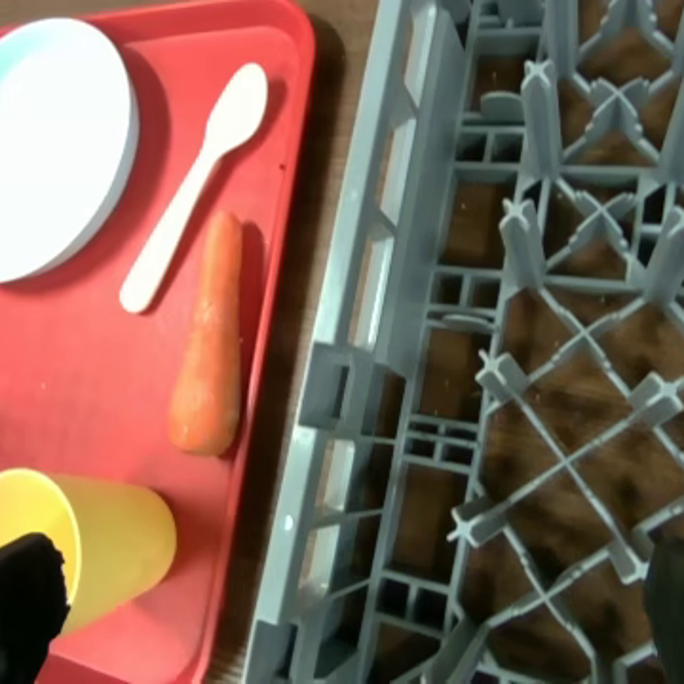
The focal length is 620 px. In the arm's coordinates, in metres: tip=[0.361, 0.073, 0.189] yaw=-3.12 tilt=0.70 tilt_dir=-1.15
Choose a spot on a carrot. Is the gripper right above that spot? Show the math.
Carrot: pixel (204, 405)
Going straight down, the gripper lands at: (459, 519)
Error right in the image ≈ -0.133 m
Error up in the image ≈ 0.046 m
Image right, in the arm's axes = (cos(yaw), sin(yaw)) = (cos(-3.12), sin(-3.12)) = (-1.000, -0.022)
Image up, in the arm's axes = (-sin(yaw), cos(yaw)) = (0.022, -1.000)
Move = error right * image right + error up * image up = -0.133 * (-1.000, -0.022) + 0.046 * (0.022, -1.000) = (0.134, -0.043) m
Goal = tip + move = (0.361, 0.073) + (0.134, -0.043) = (0.495, 0.030) m
Distance to move = sqrt(0.134^2 + (-0.043)^2) = 0.141 m
Lined up (within 0.02 m)? 0.141 >= 0.02, so no
